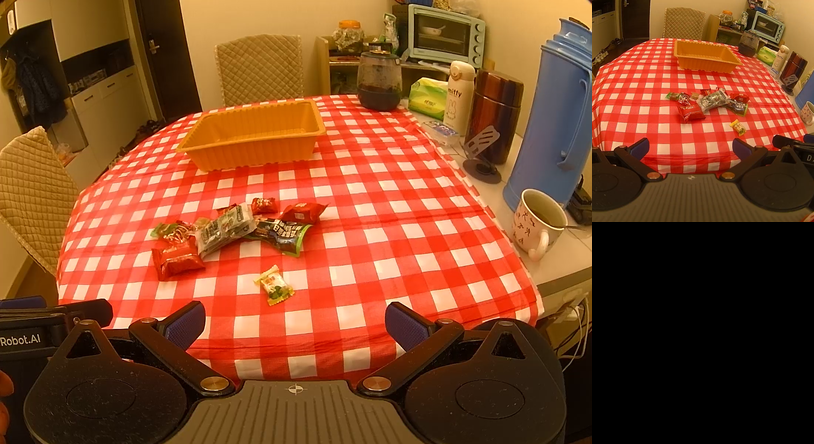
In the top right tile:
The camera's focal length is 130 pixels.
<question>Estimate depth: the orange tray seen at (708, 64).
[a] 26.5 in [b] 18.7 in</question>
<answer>b</answer>
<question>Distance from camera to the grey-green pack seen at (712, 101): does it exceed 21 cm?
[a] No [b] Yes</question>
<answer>b</answer>
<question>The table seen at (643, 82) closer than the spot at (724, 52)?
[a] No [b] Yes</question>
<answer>b</answer>
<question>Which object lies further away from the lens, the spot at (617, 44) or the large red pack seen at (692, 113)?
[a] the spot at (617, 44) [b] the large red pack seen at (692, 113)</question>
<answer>a</answer>
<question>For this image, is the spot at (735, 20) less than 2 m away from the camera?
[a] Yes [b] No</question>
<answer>a</answer>
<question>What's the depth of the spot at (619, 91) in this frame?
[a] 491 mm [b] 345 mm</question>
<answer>b</answer>
